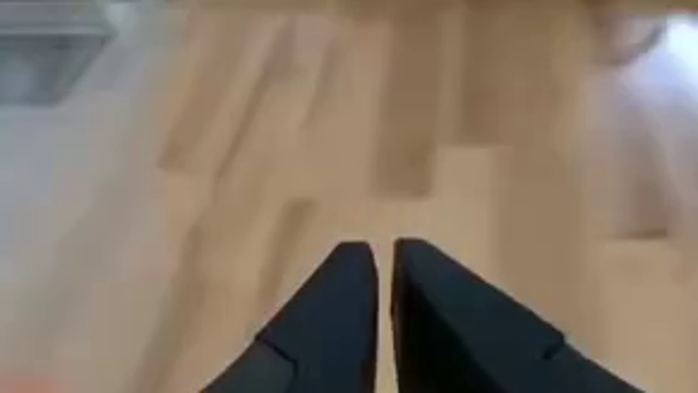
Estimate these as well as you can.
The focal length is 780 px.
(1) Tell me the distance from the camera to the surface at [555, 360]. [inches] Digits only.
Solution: 2.8
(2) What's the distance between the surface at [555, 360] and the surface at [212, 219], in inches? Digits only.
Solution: 15.2
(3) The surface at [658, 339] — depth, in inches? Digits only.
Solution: 14.5
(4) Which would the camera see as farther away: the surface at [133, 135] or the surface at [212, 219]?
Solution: surface at [133, 135]
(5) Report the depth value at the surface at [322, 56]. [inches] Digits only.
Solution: 22.7
